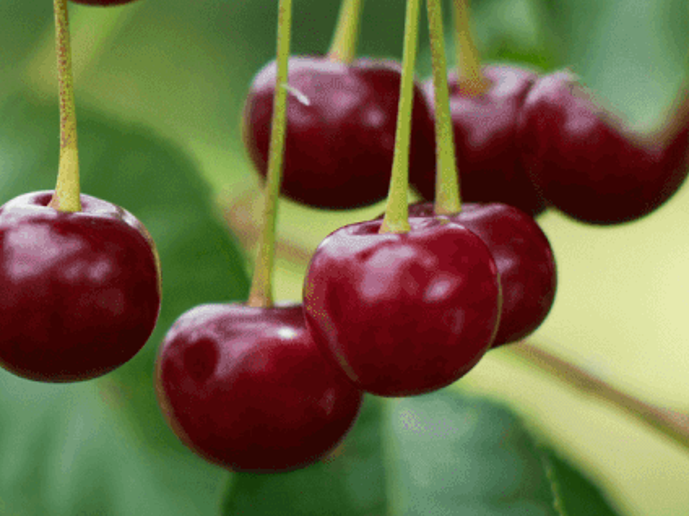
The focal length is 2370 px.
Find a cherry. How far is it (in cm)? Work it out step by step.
Location: (252, 388)
Edges: (161, 348), (348, 429)
Apparent span = √((348 - 161)² + (429 - 348)²) = 204 px
Physical span ≈ 2.0 cm
Depth = focal length · physical span / apparent span = 2370 · 2.0 / 204 = 23.2 cm
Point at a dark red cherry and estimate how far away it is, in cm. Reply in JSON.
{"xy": [62, 288], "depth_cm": 22.3}
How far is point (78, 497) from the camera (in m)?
0.301
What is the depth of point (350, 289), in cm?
21.6
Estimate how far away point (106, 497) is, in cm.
30.0
